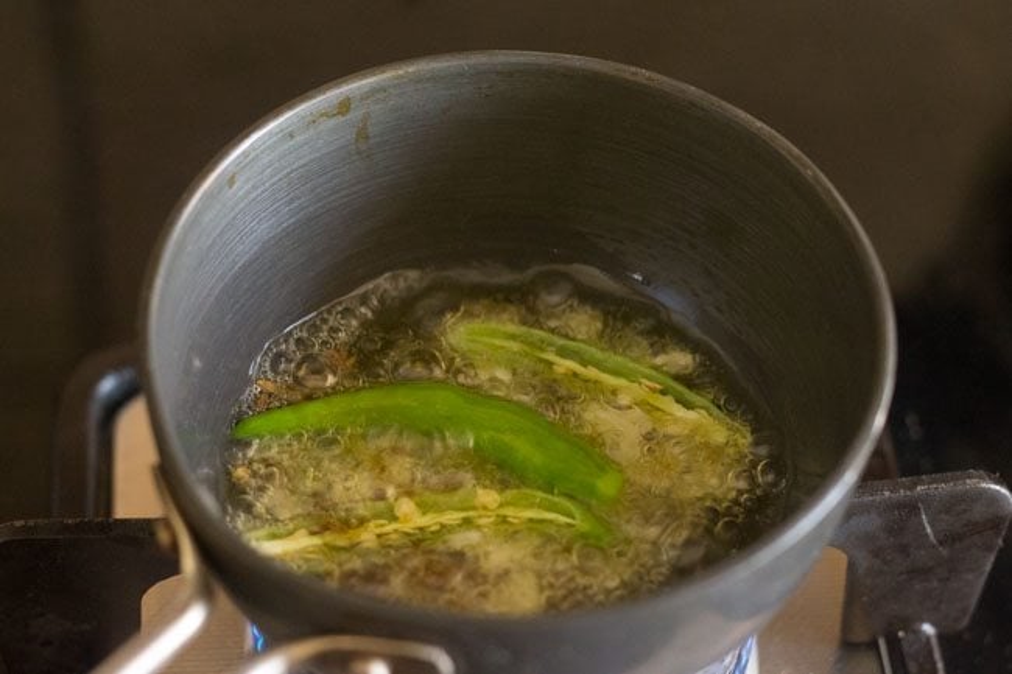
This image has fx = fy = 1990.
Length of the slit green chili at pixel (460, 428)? 7.6 cm
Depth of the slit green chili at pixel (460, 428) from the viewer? 39.6 cm
